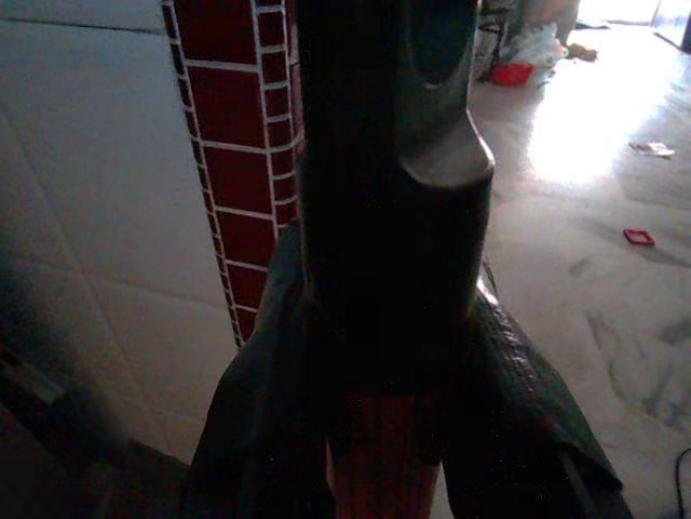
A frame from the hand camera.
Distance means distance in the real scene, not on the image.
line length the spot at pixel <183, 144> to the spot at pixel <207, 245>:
83 mm
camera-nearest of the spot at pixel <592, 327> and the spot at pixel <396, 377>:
the spot at pixel <396, 377>
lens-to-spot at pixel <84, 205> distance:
359 mm
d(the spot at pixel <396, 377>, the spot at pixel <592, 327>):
1121 mm
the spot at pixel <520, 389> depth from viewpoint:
58 mm
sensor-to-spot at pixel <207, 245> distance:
339 mm
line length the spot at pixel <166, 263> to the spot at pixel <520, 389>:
356 mm
